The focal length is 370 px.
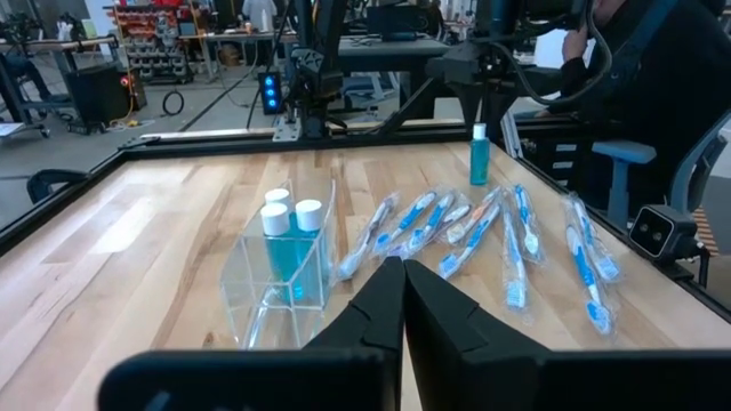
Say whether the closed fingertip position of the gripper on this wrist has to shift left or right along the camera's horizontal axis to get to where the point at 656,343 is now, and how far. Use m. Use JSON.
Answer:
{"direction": "right", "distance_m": 0.213}

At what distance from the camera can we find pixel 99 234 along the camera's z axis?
428mm

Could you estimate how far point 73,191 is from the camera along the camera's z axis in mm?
514

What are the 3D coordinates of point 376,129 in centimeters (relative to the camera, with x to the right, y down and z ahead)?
(1.4, -15.0, 69.1)

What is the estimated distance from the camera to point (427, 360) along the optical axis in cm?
7.8

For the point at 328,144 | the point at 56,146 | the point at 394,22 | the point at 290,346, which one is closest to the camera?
the point at 290,346

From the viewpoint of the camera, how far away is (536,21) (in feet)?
1.50

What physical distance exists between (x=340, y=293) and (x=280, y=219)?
0.09 m

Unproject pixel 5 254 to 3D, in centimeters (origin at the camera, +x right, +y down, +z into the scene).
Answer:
(-39.1, 4.7, 39.4)

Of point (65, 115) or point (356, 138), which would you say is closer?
point (356, 138)

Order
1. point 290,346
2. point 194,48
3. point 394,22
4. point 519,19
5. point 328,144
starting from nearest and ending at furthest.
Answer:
1. point 290,346
2. point 519,19
3. point 328,144
4. point 394,22
5. point 194,48

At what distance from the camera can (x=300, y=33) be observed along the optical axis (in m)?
0.61

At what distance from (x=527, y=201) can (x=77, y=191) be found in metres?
0.61

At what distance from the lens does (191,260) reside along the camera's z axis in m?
0.38

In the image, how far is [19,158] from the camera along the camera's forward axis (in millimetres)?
2702

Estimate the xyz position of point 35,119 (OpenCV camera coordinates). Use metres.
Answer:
(-3.060, -0.835, 3.365)

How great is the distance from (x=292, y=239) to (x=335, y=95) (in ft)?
1.47

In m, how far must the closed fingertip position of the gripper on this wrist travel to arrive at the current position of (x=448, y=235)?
0.31

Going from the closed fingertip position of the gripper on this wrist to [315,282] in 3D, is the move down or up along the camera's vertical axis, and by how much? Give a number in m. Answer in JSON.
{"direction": "down", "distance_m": 0.042}

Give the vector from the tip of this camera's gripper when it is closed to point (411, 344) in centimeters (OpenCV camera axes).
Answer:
(0.0, 1.4, -1.8)

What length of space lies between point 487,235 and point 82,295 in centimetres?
40.7

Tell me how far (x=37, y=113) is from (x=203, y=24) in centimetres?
174.1

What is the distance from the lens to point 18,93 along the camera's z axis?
10.279 feet

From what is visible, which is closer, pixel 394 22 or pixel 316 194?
pixel 316 194

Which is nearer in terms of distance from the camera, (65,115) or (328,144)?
(328,144)

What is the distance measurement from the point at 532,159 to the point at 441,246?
0.45 metres

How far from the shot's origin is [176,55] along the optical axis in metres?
3.80
